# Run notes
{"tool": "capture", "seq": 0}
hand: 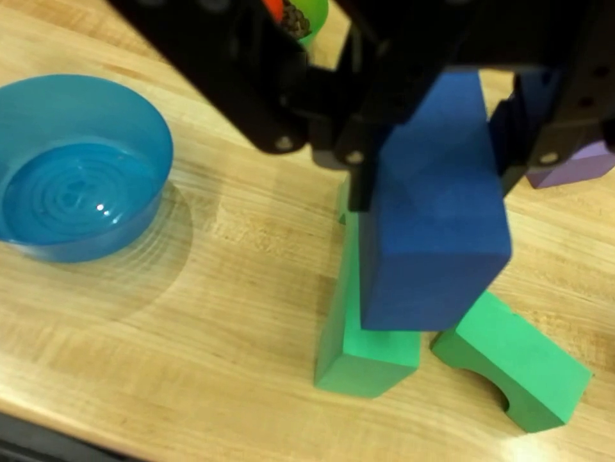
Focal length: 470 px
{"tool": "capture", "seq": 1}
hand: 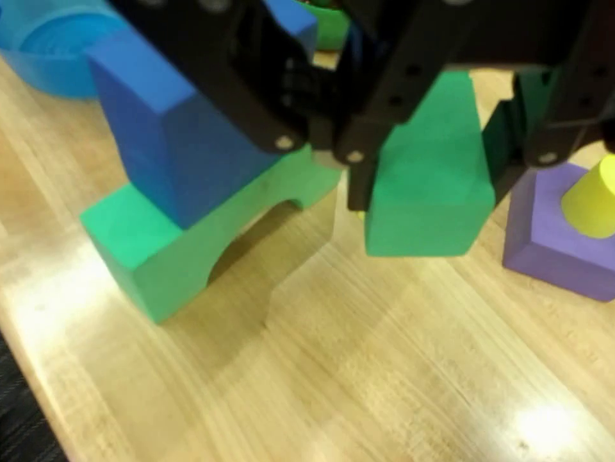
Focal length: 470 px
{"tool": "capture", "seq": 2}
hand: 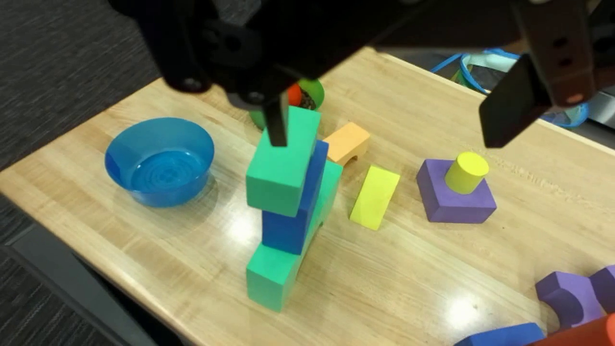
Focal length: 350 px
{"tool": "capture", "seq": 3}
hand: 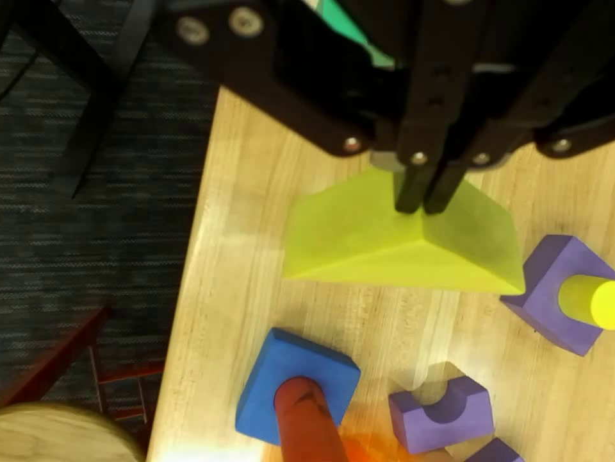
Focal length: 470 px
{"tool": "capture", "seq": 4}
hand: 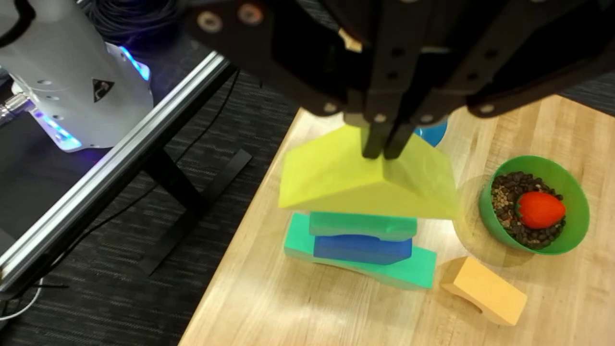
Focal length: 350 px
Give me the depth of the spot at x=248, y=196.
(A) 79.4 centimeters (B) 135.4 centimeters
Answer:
B
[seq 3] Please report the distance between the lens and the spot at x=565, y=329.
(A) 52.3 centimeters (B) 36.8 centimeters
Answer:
B
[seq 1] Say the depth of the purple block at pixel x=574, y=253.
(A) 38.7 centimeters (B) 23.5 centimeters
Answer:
B
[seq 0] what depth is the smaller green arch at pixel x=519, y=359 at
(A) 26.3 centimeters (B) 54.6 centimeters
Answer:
A
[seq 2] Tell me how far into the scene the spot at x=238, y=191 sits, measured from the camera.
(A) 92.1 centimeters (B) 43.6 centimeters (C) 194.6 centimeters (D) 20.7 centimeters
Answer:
B
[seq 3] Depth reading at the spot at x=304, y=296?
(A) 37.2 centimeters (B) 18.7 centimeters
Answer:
A
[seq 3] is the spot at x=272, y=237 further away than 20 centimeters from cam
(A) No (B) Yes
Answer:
B
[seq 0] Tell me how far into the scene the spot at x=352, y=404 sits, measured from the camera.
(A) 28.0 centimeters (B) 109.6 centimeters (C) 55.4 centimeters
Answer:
A
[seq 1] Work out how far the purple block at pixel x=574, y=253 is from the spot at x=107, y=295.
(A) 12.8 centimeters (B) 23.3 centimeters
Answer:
B
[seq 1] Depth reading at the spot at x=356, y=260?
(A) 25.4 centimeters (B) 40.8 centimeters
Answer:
A
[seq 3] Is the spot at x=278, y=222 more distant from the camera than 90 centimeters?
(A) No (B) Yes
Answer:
A
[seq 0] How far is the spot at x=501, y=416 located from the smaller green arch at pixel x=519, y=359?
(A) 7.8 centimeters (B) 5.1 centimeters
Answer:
B
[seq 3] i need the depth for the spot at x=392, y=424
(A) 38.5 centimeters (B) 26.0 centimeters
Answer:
A
